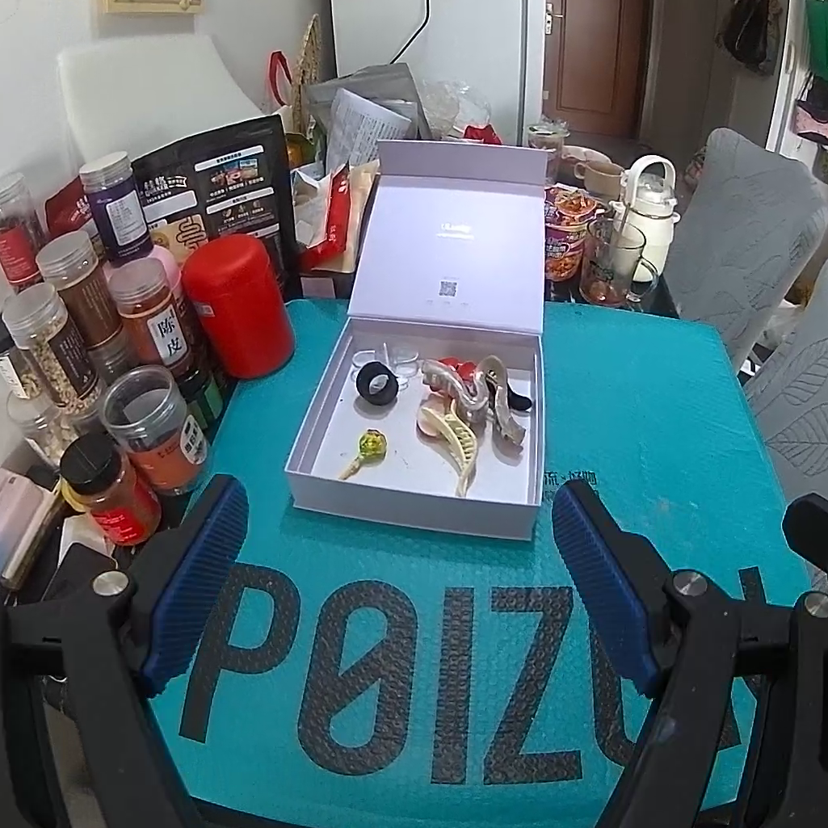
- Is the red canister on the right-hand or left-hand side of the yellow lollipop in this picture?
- left
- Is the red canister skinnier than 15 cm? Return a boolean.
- true
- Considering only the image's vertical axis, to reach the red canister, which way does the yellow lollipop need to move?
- up
